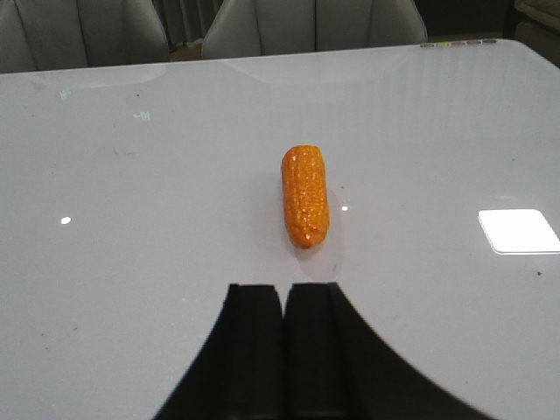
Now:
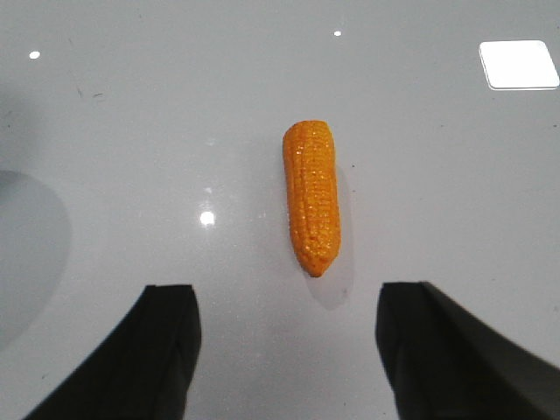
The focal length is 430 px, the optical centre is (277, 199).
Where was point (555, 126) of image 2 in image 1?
[519, 161]
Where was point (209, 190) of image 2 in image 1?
[215, 205]
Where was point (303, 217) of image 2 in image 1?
[295, 200]
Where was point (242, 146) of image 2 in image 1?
[247, 179]
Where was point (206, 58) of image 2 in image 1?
[222, 131]
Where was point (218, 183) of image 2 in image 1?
[224, 201]
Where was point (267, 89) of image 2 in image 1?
[271, 147]
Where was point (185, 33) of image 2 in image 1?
[208, 119]
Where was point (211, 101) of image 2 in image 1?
[223, 154]
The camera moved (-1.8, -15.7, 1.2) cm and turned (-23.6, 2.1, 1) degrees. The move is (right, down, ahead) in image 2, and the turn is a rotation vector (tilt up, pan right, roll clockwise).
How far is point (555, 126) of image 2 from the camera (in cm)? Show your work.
Match in image 1: (519, 161)
Lens distortion: small
Corrected for the turn = (519, 161) rotated by (23.6, -2.1, -1) degrees = (527, -38)
Disparity in y = -38 - 126 = -164 px
Pixels from centre = -38 - 199 = -237 px
Depth = (focal length × move down - pixels from centre × move ahead) / disparity = (430 × (-15.7) - (-237) × 1.2) / (-164) = (-6751 - (-284.4)) / (-164) = -6466.6 / (-164) = 39.4 cm
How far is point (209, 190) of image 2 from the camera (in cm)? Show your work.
Match in image 1: (215, 205)
Lens distortion: small
Corrected for the turn = (215, 205) rotated by (23.6, -2.1, -1) degrees = (191, 19)
Disparity in y = 19 - 190 = -171 px
Pixels from centre = 19 - 199 = -180 px
Depth = (focal length × move down - pixels from centre × move ahead) / disparity = (430 × (-15.7) - (-180) × 1.2) / (-171) = (-6751 - (-216)) / (-171) = -6535 / (-171) = 38.2 cm
